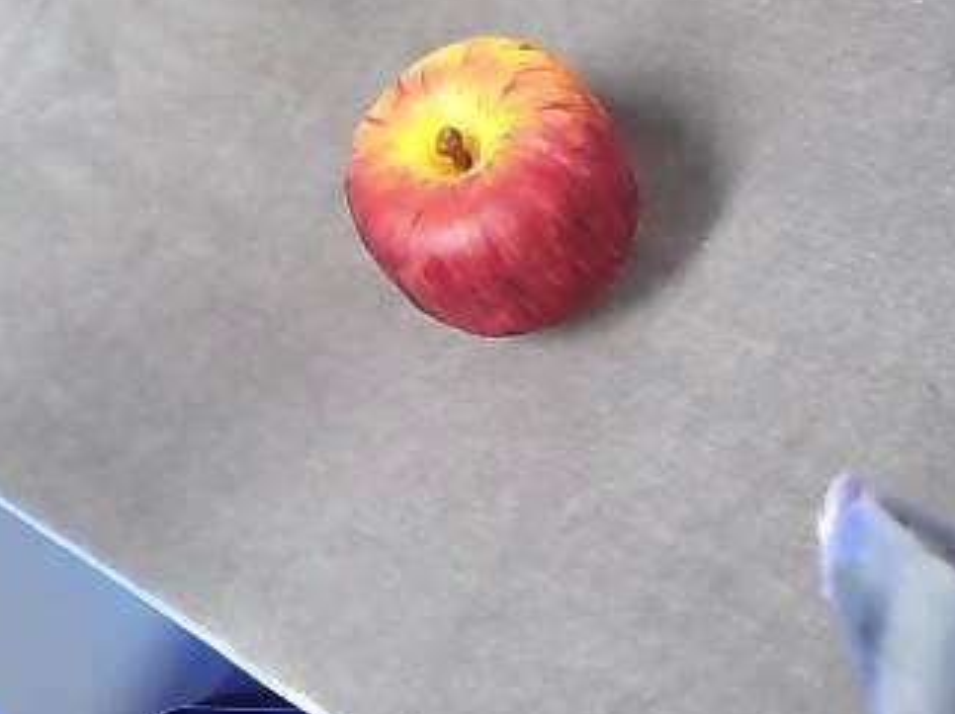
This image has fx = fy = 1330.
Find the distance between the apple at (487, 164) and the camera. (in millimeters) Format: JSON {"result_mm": 315}
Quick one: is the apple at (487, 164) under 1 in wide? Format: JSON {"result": false}
